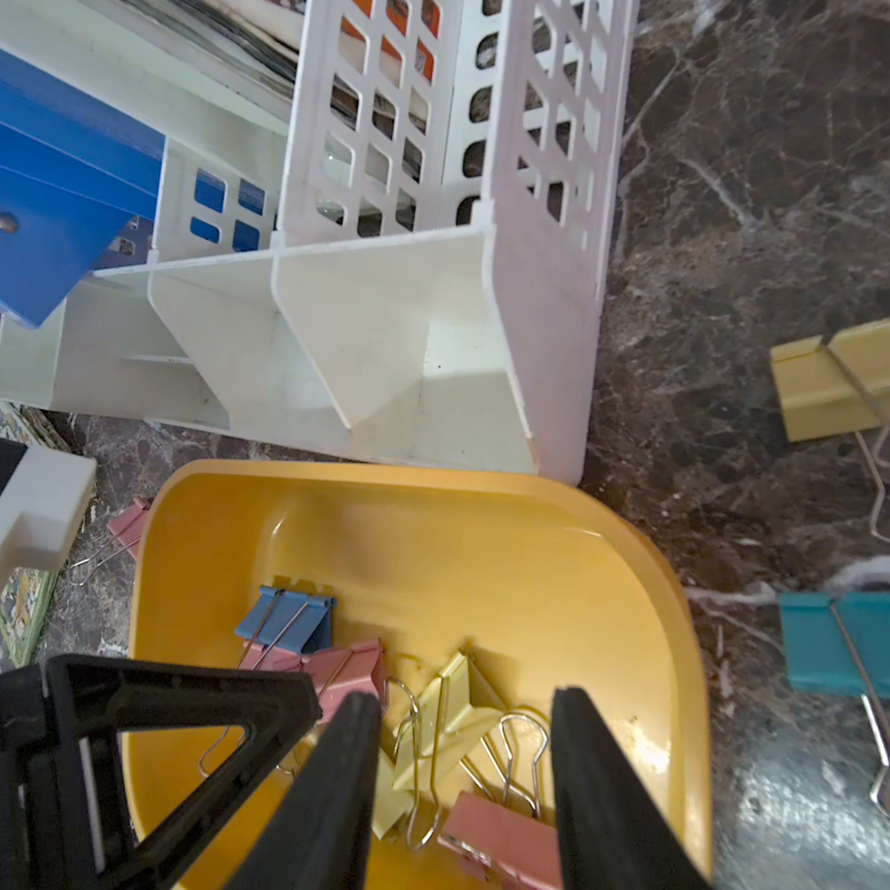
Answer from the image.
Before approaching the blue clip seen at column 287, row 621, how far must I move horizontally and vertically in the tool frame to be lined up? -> left: 8.5 cm, down: 11.0 cm
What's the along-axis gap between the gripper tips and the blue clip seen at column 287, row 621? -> approx. 12.8 cm
